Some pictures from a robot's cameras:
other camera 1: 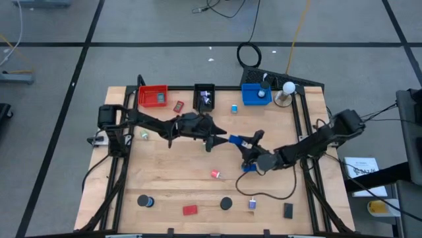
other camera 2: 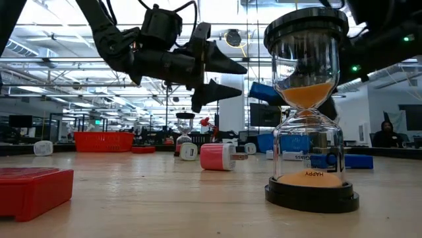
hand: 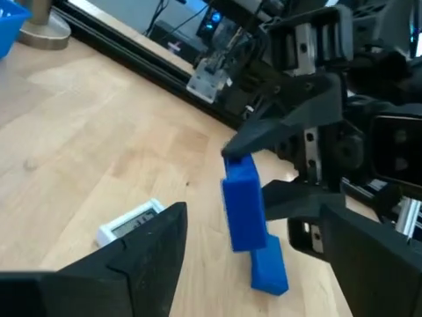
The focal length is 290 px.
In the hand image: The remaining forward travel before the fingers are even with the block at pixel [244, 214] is 0.9 inches.
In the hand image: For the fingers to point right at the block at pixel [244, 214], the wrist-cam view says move down.
